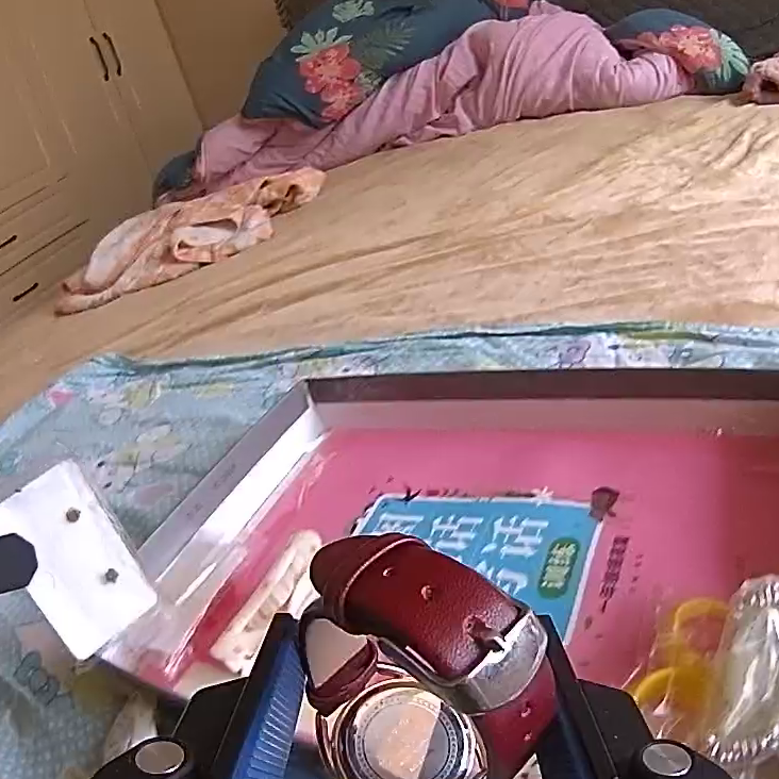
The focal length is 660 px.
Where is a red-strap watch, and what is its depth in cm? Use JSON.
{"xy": [431, 682], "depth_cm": 9.6}
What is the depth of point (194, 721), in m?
0.088
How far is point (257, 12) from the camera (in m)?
2.136
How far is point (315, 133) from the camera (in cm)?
134.9
